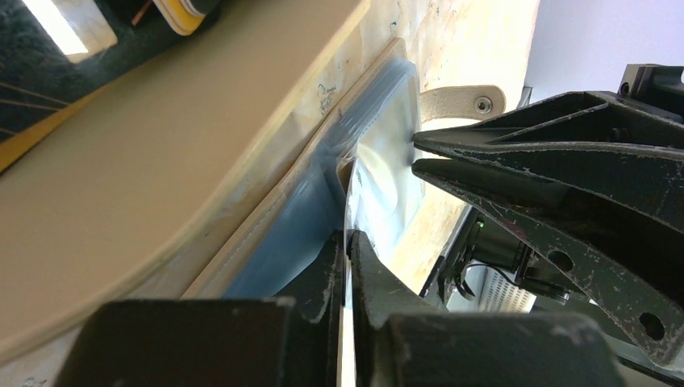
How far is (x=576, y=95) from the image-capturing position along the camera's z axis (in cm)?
15.5

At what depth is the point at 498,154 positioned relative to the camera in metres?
0.137

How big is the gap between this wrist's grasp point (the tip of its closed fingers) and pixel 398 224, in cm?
5.0

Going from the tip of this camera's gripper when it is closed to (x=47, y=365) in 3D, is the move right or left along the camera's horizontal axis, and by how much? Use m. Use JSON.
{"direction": "left", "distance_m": 0.067}

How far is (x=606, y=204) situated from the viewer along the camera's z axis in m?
0.129

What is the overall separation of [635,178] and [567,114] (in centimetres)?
6.3

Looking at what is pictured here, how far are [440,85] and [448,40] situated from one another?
2.8cm

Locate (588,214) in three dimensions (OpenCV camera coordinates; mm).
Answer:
(92, 8, 132)

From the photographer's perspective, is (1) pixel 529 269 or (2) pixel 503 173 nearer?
(2) pixel 503 173

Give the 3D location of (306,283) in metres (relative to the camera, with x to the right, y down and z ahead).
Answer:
(-0.010, 0.023, 0.089)

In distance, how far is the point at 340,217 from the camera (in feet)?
0.475

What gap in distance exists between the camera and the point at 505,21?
1.076 feet

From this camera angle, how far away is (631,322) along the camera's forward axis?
109 millimetres

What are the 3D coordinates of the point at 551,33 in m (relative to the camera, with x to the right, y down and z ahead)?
(0.317, -0.249, 0.536)

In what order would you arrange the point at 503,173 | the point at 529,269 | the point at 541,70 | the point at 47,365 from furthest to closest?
the point at 541,70 → the point at 529,269 → the point at 503,173 → the point at 47,365

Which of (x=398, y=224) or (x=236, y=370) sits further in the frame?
(x=398, y=224)

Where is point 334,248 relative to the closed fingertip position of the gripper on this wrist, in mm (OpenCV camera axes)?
(-5, 0, -30)

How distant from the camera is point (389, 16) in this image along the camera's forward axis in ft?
0.507

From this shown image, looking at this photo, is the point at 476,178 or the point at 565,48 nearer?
the point at 476,178

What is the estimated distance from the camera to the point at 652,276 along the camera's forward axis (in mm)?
105

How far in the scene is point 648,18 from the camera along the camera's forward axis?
466 mm

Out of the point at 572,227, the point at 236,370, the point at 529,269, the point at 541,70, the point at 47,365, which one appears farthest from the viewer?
the point at 541,70

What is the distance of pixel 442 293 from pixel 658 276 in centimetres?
32.9

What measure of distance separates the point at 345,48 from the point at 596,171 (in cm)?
9.8

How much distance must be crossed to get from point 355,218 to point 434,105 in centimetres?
9.8

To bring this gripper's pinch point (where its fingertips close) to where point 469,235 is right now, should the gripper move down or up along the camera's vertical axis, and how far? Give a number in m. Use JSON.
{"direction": "down", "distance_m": 0.033}

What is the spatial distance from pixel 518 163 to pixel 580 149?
0.073ft
